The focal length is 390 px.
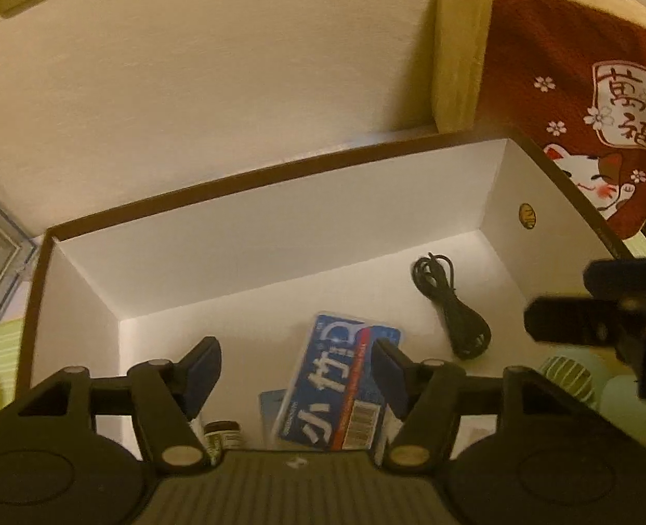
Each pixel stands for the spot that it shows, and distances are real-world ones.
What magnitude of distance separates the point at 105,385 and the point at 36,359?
12.9cm

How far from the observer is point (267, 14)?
30.0 cm

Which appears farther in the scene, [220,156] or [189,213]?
[220,156]

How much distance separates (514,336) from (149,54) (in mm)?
393

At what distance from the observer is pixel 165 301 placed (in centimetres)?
29.3

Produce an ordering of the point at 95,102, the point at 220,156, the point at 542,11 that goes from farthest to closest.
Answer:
the point at 220,156 > the point at 95,102 > the point at 542,11

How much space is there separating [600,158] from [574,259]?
115mm

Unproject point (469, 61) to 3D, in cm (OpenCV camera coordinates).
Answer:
(11.2, -14.9, 24.9)

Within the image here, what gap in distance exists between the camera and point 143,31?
27.0 centimetres

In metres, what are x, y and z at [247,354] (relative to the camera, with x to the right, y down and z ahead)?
(-0.056, 0.068, 0.279)

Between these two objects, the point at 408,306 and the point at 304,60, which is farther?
the point at 304,60

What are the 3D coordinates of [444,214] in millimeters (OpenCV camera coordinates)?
(101, -39, 310)

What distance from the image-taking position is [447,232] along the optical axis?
33.1 cm

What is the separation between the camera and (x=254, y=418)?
24.9 centimetres

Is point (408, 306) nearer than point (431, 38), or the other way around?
point (408, 306)

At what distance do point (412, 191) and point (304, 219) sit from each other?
8.2 centimetres

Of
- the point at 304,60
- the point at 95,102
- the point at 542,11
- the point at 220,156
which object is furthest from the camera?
the point at 220,156

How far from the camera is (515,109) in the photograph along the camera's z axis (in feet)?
0.815

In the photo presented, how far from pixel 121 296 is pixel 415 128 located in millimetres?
382

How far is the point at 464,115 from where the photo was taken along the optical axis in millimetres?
285

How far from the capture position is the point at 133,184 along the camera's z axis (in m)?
0.379

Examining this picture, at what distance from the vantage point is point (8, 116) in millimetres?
261

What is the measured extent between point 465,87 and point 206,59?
23.1cm
